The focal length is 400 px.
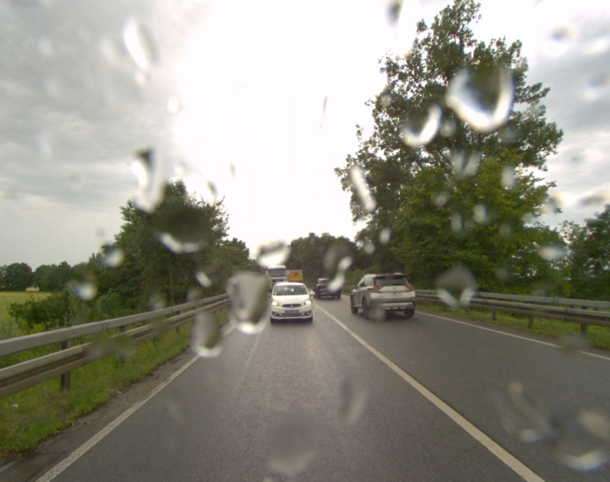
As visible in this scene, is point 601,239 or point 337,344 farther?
point 601,239

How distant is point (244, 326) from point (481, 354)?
8363mm

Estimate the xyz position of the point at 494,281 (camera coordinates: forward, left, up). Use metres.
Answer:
(23.00, -10.69, -2.38)

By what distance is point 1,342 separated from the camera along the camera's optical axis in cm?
684

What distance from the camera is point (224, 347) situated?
32.6 feet

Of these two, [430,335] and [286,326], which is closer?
[430,335]

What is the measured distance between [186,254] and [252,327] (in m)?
14.5

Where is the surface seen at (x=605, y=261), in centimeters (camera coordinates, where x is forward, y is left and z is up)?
(3637, -2637, -198)

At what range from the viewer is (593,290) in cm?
3559

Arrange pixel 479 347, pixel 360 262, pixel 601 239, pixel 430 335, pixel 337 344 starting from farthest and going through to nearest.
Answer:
pixel 360 262, pixel 601 239, pixel 430 335, pixel 337 344, pixel 479 347

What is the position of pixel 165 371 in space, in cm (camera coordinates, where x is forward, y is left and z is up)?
(731, 275, -253)

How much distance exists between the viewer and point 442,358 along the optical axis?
7.98 meters

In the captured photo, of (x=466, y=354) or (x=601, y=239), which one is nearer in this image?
(x=466, y=354)

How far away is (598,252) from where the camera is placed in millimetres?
32946

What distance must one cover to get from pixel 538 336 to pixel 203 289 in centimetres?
2095

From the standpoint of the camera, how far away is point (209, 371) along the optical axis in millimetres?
7322

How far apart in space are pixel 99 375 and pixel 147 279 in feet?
86.6

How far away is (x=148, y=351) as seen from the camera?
9.22 metres

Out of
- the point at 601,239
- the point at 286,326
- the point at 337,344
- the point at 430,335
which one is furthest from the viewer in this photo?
the point at 601,239

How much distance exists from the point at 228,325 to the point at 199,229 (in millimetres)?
15158

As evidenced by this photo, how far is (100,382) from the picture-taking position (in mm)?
6126

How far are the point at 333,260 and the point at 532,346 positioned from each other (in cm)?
6369

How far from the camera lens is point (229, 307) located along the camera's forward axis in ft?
70.0
